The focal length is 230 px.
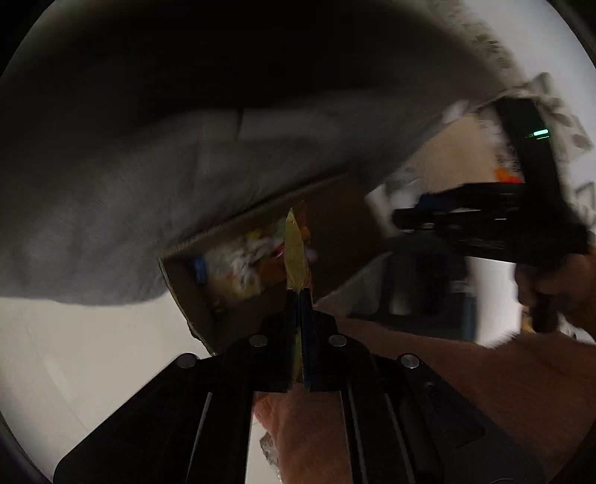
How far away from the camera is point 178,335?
0.616 meters

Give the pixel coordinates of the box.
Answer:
(186, 298)

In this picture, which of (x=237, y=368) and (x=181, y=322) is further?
(x=181, y=322)

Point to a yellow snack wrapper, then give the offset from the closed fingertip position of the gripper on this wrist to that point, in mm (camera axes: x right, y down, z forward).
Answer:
(294, 253), offset (-3, -28, 0)

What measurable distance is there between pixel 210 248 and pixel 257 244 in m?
0.150

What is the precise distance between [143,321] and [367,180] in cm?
76.4

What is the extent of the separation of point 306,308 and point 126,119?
11.8cm

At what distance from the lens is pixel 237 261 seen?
676mm

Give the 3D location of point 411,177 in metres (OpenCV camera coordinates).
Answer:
(0.435, -0.256, 0.805)

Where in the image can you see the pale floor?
(75, 353)

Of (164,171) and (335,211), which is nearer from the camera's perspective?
(164,171)

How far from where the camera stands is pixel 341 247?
581mm

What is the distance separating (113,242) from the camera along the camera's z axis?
15.9 centimetres

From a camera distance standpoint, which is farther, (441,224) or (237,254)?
(237,254)

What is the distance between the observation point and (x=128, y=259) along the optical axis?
0.717 ft

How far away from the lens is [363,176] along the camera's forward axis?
1.476 feet

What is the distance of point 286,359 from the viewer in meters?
0.074

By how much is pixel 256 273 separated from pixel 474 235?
0.641m

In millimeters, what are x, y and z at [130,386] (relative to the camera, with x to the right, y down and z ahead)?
(-596, 501, 507)

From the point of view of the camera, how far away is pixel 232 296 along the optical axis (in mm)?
655
